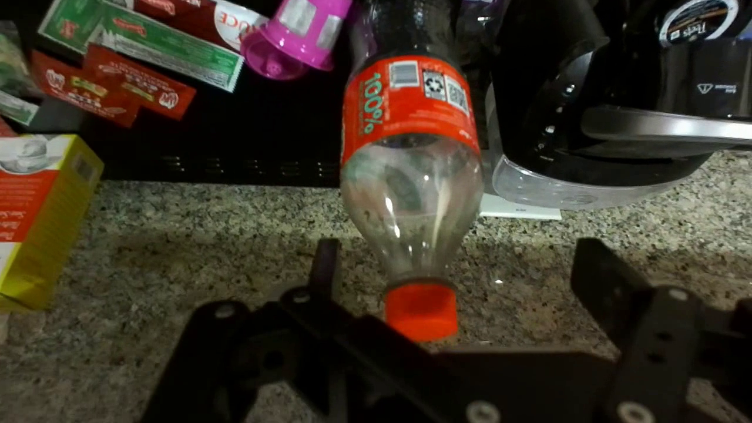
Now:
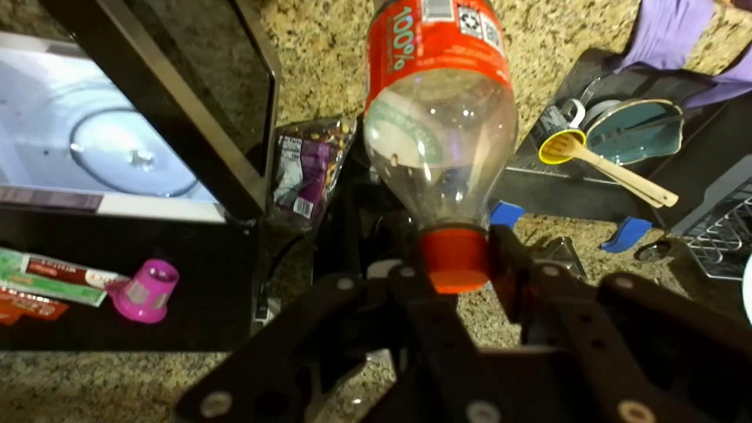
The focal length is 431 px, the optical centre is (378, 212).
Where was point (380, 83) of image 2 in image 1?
moved
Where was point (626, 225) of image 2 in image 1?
out of view
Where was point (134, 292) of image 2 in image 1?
[290, 11]
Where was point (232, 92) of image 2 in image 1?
out of view
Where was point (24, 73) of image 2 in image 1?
out of view
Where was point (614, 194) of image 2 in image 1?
out of view
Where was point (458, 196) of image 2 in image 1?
moved
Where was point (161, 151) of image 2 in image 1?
out of view
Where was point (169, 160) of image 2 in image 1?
out of view
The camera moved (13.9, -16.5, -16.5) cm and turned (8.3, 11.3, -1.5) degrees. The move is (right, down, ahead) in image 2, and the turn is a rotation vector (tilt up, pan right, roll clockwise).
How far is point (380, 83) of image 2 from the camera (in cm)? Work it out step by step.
Match in image 1: it moved, so can't triangulate
Estimated depth ~ 17.6 cm
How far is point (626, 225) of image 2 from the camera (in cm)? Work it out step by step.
Match in image 1: out of view, so can't triangulate
Estimated depth ~ 101.6 cm
